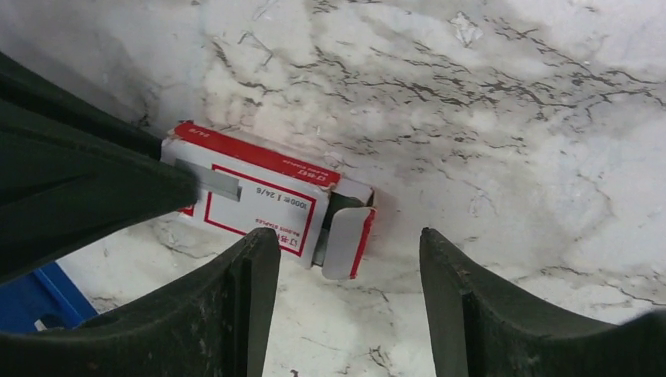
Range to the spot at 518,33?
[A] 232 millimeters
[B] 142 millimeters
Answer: B
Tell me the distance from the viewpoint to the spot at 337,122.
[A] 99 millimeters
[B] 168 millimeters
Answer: B
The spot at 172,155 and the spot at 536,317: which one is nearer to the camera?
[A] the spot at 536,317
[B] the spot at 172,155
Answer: A
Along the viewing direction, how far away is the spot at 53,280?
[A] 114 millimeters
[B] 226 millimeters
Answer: B
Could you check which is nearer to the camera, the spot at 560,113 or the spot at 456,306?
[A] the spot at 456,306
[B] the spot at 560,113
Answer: A
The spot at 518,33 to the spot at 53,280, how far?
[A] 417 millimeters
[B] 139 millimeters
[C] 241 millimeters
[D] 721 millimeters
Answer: C
